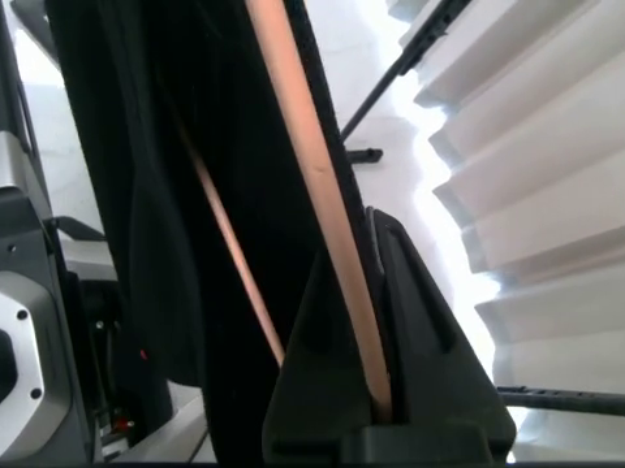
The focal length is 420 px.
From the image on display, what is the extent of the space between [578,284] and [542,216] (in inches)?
7.40

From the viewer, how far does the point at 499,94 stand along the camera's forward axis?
3.788 feet

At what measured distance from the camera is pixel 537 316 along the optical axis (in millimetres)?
1113

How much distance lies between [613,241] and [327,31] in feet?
3.40

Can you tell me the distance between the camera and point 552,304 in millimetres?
1064

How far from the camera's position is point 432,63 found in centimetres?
138.6

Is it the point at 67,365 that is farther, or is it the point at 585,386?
the point at 585,386

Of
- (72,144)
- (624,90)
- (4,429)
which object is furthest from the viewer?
(72,144)

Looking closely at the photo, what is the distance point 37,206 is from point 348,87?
1134mm

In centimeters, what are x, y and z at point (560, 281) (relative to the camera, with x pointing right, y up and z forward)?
(62.7, -12.0, 103.5)

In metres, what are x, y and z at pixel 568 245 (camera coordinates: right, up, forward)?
(0.626, -0.027, 1.001)

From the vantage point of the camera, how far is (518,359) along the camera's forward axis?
1194 mm

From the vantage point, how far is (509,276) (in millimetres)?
1171

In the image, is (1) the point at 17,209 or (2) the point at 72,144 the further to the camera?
(2) the point at 72,144

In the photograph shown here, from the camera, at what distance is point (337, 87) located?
133.4cm

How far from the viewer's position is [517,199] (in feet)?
3.68

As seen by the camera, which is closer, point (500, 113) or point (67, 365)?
point (67, 365)

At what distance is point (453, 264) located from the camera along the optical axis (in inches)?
49.89

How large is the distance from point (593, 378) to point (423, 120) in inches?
35.18

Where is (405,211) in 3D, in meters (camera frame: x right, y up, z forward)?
(0.286, 0.070, 1.285)

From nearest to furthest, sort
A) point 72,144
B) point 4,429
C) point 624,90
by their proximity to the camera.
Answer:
point 4,429, point 624,90, point 72,144

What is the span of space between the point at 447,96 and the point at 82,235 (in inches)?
44.86

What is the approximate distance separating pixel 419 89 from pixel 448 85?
10.9 centimetres
